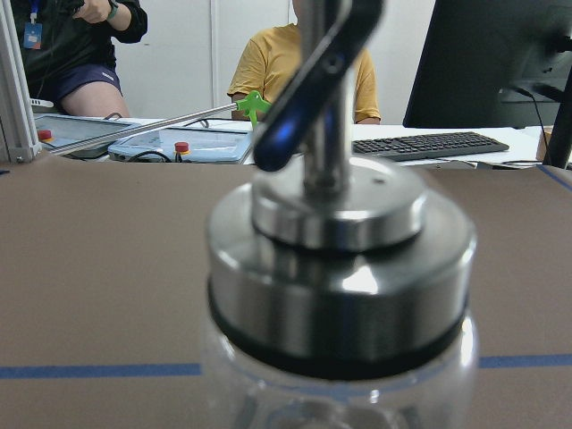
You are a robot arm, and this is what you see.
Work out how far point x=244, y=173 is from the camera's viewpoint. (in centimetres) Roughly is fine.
About 60 centimeters
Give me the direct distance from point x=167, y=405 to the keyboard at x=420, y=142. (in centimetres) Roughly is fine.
About 99 centimeters
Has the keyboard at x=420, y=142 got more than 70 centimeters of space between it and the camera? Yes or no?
Yes
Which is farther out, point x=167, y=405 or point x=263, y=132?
Point x=167, y=405
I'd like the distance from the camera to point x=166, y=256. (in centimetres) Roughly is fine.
About 40 centimeters
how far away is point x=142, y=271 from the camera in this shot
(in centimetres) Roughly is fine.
About 37 centimeters
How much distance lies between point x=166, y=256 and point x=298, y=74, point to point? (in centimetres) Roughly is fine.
About 27 centimeters
